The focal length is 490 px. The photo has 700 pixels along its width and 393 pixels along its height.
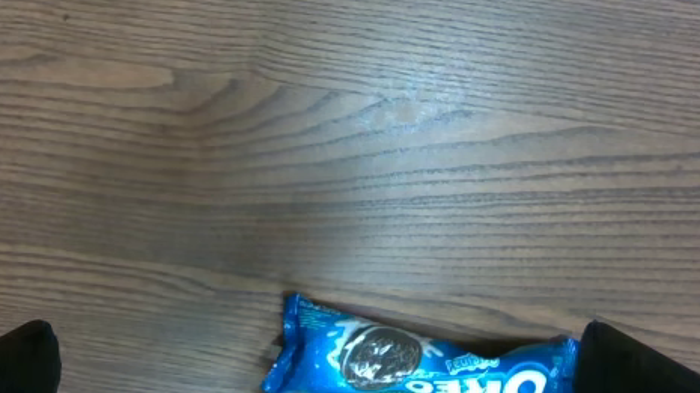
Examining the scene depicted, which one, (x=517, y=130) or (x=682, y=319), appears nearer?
(x=517, y=130)

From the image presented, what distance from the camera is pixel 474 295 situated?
0.327 m

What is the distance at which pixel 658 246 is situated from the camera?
0.334 m

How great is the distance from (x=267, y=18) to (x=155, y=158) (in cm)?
11.1

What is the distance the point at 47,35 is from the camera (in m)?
0.281

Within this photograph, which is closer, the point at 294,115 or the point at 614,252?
the point at 294,115

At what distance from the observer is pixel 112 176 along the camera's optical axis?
29.6cm

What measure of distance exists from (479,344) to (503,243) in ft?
0.225

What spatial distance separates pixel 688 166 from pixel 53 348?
0.365 meters

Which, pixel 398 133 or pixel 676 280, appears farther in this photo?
pixel 676 280

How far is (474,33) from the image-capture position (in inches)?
11.98

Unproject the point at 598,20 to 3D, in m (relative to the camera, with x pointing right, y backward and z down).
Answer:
(0.153, -0.310, -0.109)

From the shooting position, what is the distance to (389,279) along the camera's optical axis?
0.321 metres

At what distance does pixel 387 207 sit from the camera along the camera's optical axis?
12.37 inches

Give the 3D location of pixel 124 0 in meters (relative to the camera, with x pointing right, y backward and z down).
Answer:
(-0.138, -0.282, -0.119)

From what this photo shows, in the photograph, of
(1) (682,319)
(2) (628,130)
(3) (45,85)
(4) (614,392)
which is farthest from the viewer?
(1) (682,319)

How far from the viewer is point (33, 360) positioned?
0.083 metres

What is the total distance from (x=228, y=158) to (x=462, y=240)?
0.519 feet

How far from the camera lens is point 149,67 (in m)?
0.289

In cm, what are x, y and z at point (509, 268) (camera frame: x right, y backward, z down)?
(10.2, -32.7, 4.6)

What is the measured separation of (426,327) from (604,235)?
0.423 ft

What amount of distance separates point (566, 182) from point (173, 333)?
0.271 meters

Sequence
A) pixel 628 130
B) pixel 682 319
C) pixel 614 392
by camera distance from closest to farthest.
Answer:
pixel 614 392 → pixel 628 130 → pixel 682 319
